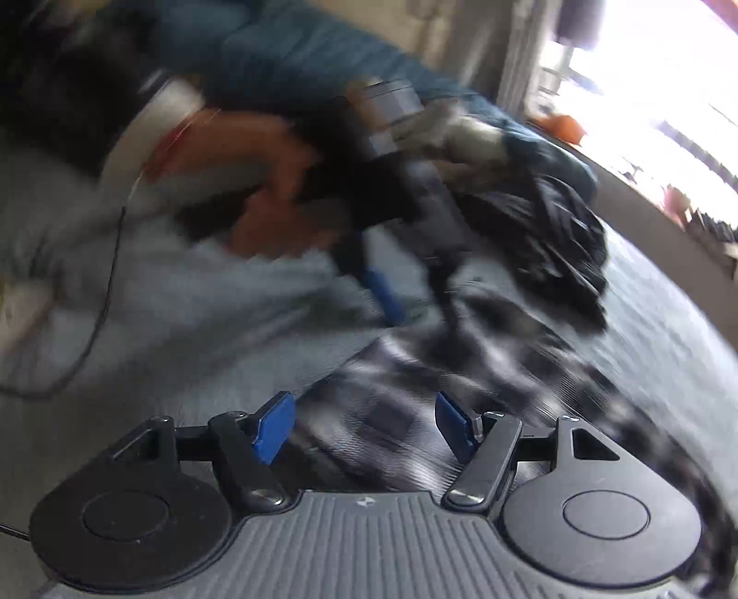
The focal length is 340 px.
Pick the farther one: the point at (332, 206) or the point at (525, 60). Answer in a sentence. Answer: Comparing the point at (332, 206) with the point at (525, 60), the object at greater depth is the point at (525, 60).
i need the depth for the point at (80, 398)
Answer in a sentence. Answer: In this image, the depth of the point at (80, 398) is roughly 17 cm.
Compared with the point at (173, 284), is the point at (230, 422) closer to the camera? Answer: yes
From this vantage point, how far off is the point at (398, 237)? Answer in a sentence. Answer: The point at (398, 237) lies at roughly 38 cm from the camera.
